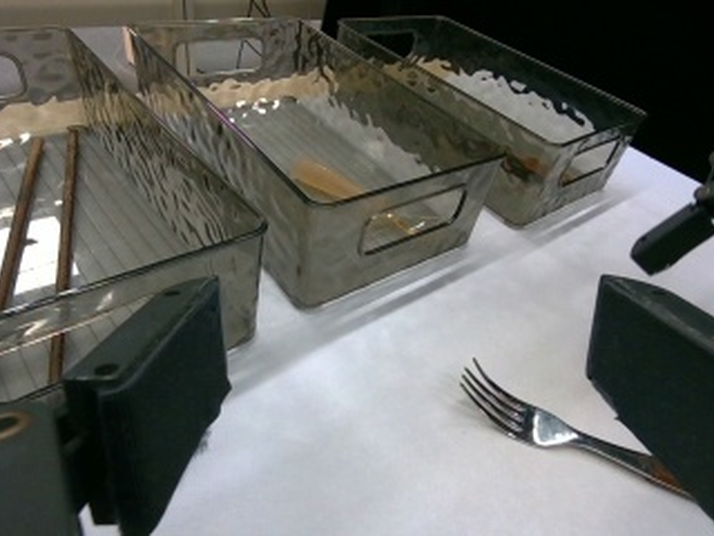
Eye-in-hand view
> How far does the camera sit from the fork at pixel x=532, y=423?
24.7 centimetres
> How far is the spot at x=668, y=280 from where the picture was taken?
36.8 centimetres
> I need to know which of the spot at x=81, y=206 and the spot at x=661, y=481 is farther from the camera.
the spot at x=81, y=206
